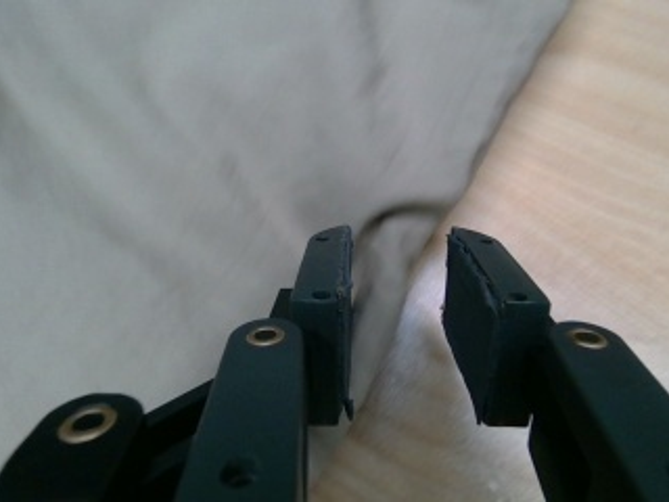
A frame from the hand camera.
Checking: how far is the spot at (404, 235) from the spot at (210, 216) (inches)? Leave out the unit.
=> 2.1
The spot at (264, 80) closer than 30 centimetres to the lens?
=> Yes.
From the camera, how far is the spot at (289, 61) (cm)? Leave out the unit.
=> 16.7
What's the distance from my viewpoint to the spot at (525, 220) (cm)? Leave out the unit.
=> 13.2
